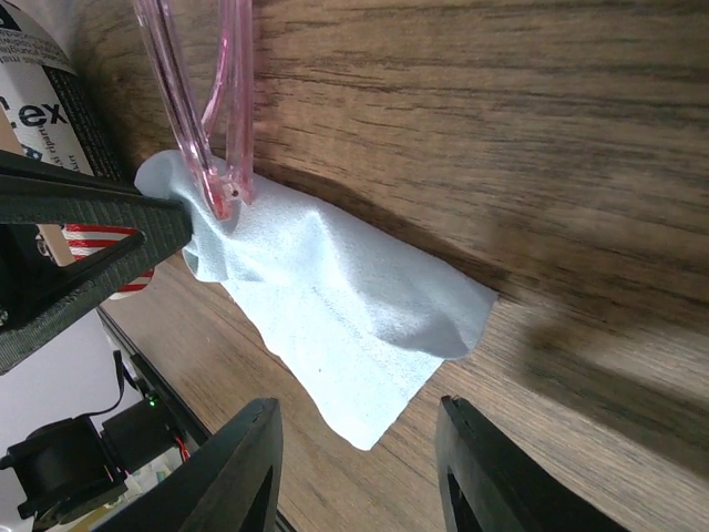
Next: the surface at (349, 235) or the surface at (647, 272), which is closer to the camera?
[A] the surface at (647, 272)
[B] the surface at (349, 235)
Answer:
[A]
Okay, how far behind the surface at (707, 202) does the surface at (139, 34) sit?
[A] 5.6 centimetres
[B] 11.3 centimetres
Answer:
[B]
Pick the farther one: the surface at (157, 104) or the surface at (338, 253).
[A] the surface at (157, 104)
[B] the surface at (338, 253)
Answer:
[A]
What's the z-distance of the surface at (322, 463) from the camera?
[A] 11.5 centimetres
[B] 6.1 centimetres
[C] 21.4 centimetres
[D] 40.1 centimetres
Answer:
[C]
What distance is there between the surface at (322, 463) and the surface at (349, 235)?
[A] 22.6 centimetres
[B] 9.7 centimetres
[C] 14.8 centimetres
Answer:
[C]
